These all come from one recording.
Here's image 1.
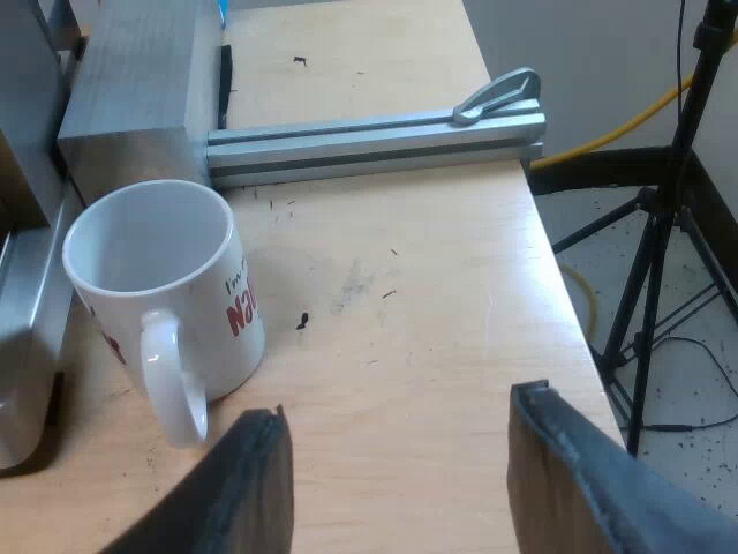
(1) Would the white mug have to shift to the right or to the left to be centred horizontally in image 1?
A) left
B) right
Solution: B) right
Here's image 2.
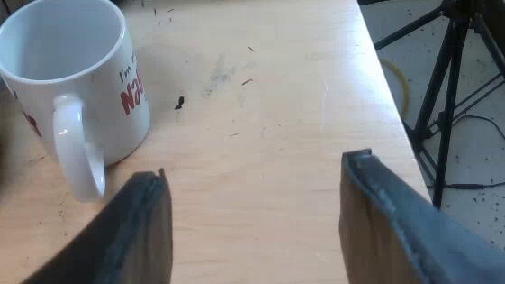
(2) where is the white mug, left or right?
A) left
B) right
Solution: A) left
